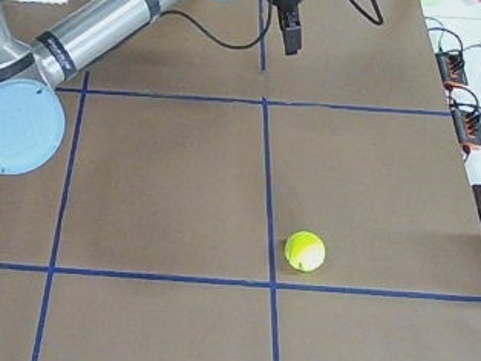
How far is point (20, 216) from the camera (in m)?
1.080
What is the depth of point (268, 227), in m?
1.068
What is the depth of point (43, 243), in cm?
104.9
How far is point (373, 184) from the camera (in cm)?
111.8
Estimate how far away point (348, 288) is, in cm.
100.2
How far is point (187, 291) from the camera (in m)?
0.999
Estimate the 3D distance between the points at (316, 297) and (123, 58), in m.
0.655
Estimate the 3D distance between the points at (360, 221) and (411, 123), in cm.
27.3
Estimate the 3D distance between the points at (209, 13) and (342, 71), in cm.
34.9
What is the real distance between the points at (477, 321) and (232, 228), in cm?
44.1
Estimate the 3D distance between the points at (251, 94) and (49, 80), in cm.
57.3
